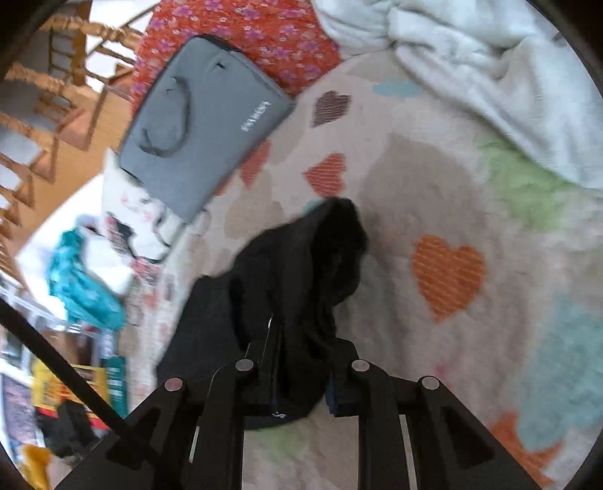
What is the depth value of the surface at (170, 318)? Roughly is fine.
49 cm
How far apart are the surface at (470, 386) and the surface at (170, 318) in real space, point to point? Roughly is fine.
57 cm
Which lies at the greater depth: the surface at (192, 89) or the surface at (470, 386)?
The surface at (192, 89)
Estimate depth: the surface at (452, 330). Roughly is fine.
11 cm
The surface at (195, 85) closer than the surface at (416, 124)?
No
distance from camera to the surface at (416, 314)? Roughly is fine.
13 cm
